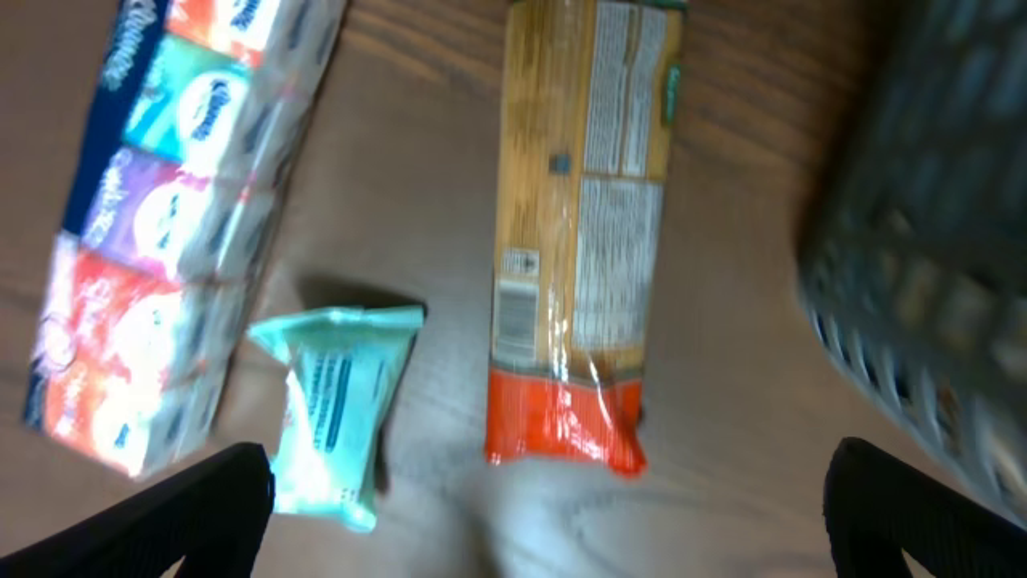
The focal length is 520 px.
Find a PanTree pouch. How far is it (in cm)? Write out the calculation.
Location: (340, 345)
Opposite edges: (335, 308), (339, 519)
Apparent size = sqrt((339 - 335)**2 + (519 - 308)**2) = 211 px
Physical size ~ 11.5 cm
Depth = focal length * physical size / apparent size = 520 * 11.5 / 211 = 28.3 cm
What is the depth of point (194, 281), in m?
0.251
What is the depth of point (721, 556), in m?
0.312
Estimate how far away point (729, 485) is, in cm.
30.4
